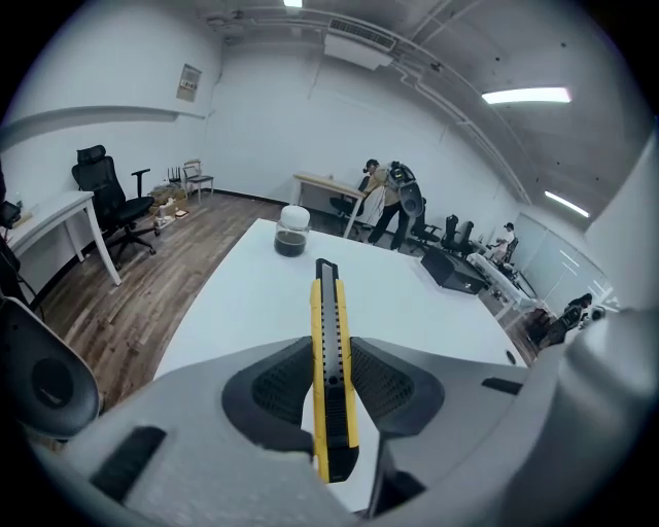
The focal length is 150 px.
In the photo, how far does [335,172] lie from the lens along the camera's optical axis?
2.58 meters

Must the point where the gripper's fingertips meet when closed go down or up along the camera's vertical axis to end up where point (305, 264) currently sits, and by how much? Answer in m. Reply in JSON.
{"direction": "up", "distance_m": 0.052}

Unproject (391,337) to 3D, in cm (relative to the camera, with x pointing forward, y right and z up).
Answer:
(25.3, 11.1, -13.2)

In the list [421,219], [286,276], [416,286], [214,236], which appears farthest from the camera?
[421,219]

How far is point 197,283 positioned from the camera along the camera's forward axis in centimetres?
97.3

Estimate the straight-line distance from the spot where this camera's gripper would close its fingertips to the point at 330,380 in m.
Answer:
0.03

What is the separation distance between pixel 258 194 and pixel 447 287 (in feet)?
10.35

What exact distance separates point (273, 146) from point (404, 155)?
2.37m

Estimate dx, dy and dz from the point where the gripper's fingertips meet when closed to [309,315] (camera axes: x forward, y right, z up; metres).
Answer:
(0.133, -0.041, -0.031)

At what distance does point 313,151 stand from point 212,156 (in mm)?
1886

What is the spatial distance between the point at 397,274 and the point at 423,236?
3018 mm

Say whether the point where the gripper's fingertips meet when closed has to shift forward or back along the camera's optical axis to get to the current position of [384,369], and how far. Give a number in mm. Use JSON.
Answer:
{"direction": "back", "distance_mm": 41}

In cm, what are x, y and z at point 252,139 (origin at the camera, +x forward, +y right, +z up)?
(210.2, -133.0, 214.6)

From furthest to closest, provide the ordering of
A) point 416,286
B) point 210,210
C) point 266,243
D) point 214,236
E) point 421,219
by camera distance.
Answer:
point 421,219 → point 210,210 → point 214,236 → point 416,286 → point 266,243

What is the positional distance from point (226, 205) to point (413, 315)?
9.375 ft

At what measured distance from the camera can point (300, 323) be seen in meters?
0.23

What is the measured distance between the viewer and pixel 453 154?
7.594ft

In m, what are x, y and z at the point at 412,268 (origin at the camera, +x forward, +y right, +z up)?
(0.505, 0.287, -0.016)

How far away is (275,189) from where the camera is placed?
2666 millimetres

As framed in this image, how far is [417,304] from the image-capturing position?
349 mm

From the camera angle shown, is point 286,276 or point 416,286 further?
point 416,286

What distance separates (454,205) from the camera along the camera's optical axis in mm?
2961

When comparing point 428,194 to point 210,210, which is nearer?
point 210,210

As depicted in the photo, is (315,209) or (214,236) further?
(315,209)

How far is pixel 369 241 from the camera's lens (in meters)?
2.62

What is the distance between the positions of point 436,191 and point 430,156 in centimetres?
75.3

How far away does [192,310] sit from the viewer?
17.6 cm
